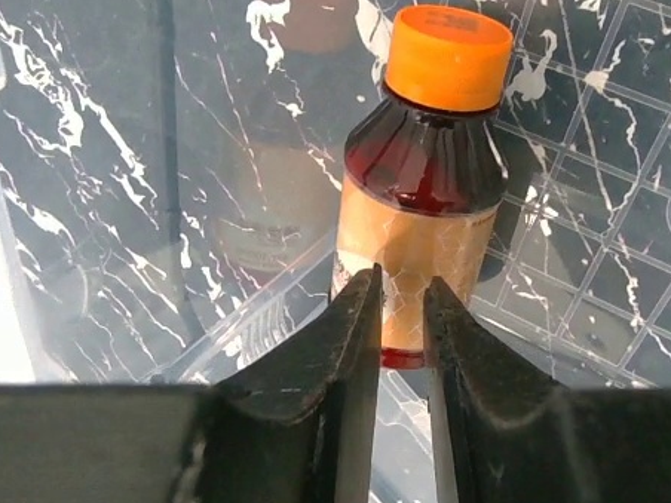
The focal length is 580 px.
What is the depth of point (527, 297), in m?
0.195
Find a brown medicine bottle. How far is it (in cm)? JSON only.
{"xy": [423, 183], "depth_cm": 14.0}
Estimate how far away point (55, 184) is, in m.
0.296
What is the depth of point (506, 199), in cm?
18.1
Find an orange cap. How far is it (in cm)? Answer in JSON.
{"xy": [450, 52], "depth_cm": 12.7}
